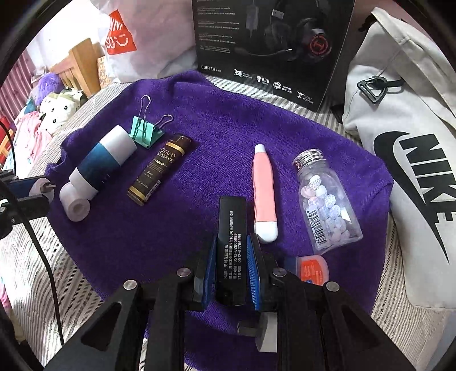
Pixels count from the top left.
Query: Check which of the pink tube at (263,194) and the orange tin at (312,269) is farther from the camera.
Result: the pink tube
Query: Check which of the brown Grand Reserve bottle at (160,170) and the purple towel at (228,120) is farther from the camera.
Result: the purple towel
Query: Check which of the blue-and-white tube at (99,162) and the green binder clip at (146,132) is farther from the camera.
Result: the green binder clip
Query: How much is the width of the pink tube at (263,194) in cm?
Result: ~1.6 cm
